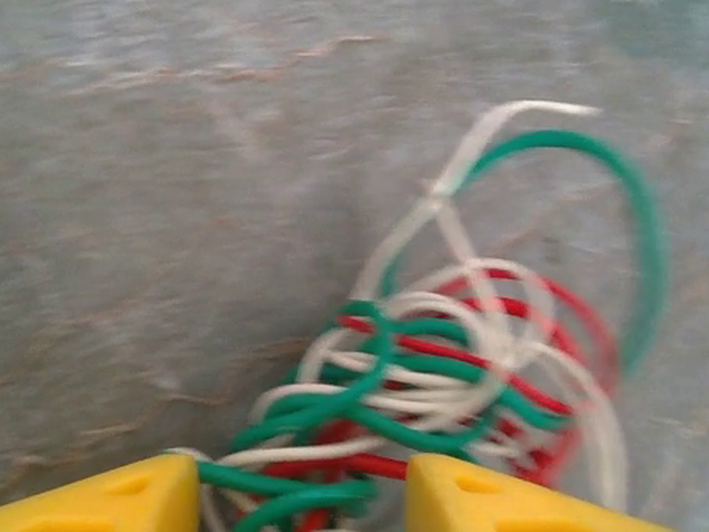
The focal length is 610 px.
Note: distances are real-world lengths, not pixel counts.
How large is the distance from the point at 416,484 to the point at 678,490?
14.0 cm

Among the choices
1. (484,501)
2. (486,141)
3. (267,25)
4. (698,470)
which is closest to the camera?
(484,501)

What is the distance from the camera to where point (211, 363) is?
11.0 centimetres

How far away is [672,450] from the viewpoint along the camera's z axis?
0.19 meters

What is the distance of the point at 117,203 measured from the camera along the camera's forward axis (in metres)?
0.10

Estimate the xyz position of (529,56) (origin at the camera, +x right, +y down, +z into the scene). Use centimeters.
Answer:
(4.4, -5.3, 15.8)

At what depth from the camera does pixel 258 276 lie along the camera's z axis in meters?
0.12

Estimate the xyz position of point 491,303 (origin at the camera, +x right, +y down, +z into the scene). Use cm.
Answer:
(2.9, 0.8, 13.6)

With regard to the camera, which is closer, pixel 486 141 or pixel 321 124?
pixel 321 124

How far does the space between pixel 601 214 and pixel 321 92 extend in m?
0.09

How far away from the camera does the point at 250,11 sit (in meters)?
0.12

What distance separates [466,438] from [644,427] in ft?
0.32

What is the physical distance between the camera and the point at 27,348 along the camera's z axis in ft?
0.30

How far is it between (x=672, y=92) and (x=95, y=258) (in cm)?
17.6

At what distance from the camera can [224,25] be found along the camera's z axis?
11.2 centimetres

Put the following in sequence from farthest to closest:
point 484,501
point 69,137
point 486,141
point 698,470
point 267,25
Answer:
point 698,470 > point 486,141 > point 267,25 > point 69,137 > point 484,501

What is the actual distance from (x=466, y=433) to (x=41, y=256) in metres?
0.08

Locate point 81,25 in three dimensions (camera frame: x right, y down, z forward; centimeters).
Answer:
(-4.6, -4.1, 9.8)

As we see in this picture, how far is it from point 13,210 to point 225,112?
42 millimetres

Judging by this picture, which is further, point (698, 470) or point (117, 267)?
point (698, 470)

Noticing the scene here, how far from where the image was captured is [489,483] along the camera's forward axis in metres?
0.08

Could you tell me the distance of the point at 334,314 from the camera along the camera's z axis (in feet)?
0.41

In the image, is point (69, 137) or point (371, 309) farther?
point (371, 309)
